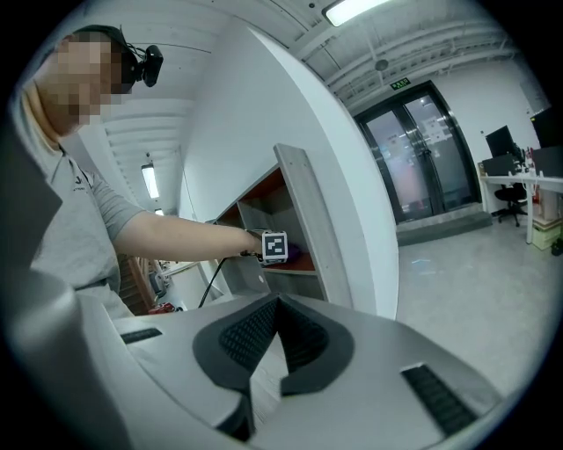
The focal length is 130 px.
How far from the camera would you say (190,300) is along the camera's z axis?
3.485 feet

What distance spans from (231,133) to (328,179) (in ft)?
2.018

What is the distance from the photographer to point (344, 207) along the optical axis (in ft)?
1.127

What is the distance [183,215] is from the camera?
2544 mm

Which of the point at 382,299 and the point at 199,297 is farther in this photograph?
the point at 199,297

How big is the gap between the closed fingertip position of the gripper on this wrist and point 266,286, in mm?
733

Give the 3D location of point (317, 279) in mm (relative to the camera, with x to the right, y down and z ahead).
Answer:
(132, 209, 471)

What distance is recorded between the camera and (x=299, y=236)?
1.576 feet

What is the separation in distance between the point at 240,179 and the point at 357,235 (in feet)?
1.963

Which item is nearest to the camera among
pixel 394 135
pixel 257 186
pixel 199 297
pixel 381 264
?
pixel 257 186

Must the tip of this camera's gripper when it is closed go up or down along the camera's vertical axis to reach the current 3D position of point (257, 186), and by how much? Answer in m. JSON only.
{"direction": "up", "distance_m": 0.165}

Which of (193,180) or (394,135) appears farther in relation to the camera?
(394,135)

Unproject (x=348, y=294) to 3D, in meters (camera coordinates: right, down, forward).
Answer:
(0.214, 0.229, 0.373)

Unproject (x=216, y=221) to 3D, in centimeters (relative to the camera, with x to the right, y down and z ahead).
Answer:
(-35.5, -1.6, 67.8)

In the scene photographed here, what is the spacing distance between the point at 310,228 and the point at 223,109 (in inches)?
35.21

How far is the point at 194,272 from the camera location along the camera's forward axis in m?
1.125

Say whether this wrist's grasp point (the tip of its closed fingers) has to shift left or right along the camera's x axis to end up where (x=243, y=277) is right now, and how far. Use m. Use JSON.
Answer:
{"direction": "left", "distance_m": 0.286}

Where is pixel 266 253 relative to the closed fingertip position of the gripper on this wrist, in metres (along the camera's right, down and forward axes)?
(-0.032, 0.023, 0.225)

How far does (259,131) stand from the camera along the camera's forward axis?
18.98 inches

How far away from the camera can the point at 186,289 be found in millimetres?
1045

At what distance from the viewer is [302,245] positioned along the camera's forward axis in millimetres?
480

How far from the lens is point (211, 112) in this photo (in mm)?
746

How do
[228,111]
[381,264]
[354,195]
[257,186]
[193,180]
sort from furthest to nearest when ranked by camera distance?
1. [193,180]
2. [228,111]
3. [381,264]
4. [257,186]
5. [354,195]

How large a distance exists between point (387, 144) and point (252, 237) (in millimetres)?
2958

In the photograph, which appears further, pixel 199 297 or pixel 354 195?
pixel 199 297

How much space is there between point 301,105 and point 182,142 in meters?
2.056

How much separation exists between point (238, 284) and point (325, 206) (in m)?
0.894
